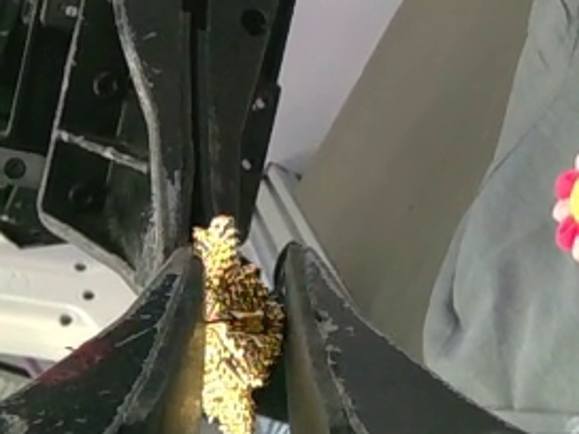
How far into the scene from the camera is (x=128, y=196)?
20.2 cm

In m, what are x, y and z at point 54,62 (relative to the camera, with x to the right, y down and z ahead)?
(-0.067, -0.044, 0.234)

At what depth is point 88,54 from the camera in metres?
0.22

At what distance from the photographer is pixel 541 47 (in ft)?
1.63

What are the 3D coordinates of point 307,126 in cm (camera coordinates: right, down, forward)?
(1.7, -8.9, 81.2)

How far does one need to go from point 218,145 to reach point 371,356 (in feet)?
0.30

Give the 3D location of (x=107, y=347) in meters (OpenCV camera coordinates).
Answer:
(-0.021, 0.015, 0.099)

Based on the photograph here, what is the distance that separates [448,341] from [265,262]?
0.31 metres

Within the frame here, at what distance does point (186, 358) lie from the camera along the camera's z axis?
10.4cm

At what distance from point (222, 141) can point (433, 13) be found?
20.12 inches

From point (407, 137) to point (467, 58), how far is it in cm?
7.4

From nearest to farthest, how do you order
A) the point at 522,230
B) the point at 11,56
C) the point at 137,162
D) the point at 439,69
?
the point at 137,162 < the point at 11,56 < the point at 522,230 < the point at 439,69

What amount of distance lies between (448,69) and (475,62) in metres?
0.03

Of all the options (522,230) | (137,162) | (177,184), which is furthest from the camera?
(522,230)

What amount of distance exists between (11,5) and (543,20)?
333mm

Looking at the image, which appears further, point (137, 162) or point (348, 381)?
point (137, 162)

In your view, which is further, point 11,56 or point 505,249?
point 505,249

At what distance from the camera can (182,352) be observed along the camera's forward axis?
102 millimetres

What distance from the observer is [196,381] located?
0.12 m

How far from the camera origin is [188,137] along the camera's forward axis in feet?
0.58

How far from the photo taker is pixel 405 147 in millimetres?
624

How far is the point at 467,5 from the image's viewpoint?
613 millimetres

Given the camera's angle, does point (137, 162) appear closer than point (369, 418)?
No
